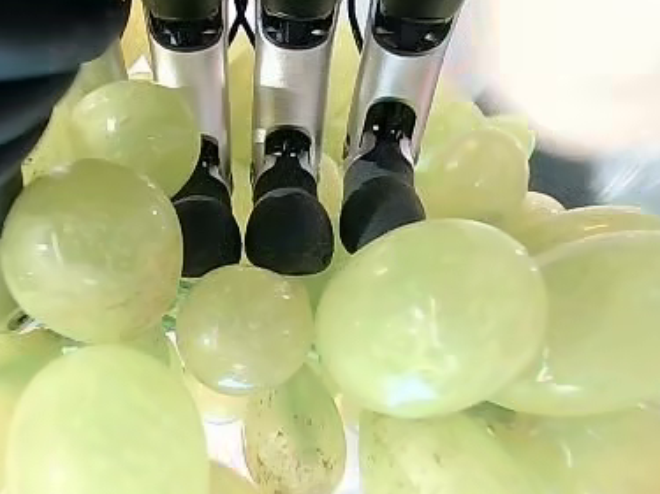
[INFO] estimated 3D distance, the spot at pixel column 252, row 392 to the spot at pixel column 122, row 250: 39 mm
[INFO] range the spot at pixel column 653, row 327 to the spot at pixel column 534, row 101: 393 mm
[INFO] d(the spot at pixel column 653, row 392, the spot at pixel column 189, row 130): 82 mm
[INFO] the spot at pixel column 629, row 338 depth from viewpoint: 81 mm
[INFO] the spot at pixel column 653, row 392 observed depth: 84 mm
[INFO] the spot at pixel column 252, row 392 camera distance: 94 mm
